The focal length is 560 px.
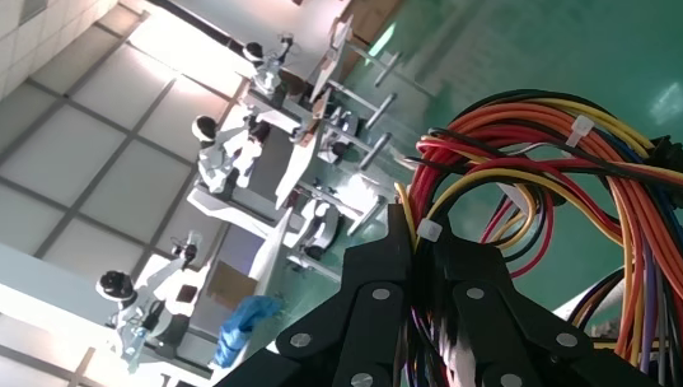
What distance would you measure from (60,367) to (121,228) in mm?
1538

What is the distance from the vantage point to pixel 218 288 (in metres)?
3.332

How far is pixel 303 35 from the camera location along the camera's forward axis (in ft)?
23.243

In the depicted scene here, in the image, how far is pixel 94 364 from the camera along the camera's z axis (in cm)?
520.3

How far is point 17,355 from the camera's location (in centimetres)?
499.7

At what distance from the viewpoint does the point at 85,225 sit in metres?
5.903

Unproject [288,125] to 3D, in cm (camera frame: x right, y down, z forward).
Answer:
(-48.6, -63.1, 528.2)

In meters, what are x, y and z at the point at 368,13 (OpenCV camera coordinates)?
(0.316, -2.018, 6.317)

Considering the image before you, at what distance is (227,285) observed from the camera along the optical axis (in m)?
3.364

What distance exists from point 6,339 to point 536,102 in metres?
5.860

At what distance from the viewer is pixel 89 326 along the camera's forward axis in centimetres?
419.9

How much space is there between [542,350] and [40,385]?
578.2 centimetres

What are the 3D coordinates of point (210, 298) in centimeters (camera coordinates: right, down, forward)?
(-77.2, 62.9, 334.0)

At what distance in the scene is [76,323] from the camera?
4207 millimetres

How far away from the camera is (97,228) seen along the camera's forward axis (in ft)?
19.456
